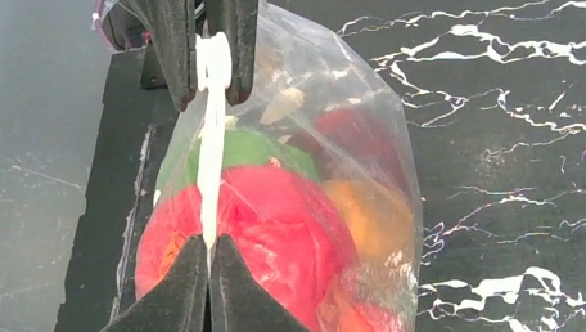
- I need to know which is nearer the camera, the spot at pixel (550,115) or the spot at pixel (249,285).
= spot at pixel (249,285)
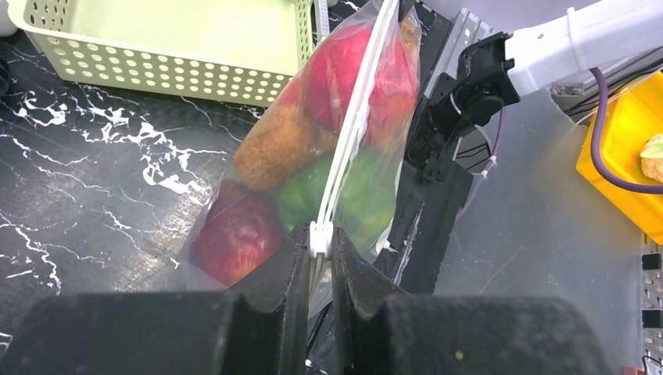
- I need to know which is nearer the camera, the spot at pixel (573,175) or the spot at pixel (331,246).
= spot at pixel (331,246)
